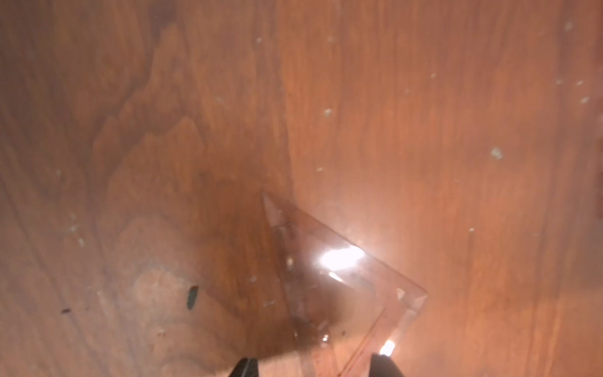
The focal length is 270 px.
**Question:** Camera distance of the spot at 516,158? Reply in plain English.
**Answer:** 113 mm or so.

**Question:** Which one is less deep in the scene, the spot at 545,334 or the spot at 160,348? Reply in plain English.
**Answer:** The spot at 160,348 is closer to the camera.

**Question:** Let me know how far beyond the spot at 249,83 the spot at 549,231 sits along the viewing direction. Reply in plain English.
**Answer:** Just about 34 mm.

**Question:** Say the depth of the spot at 175,234. Reply in plain English.
**Answer:** Approximately 95 mm.

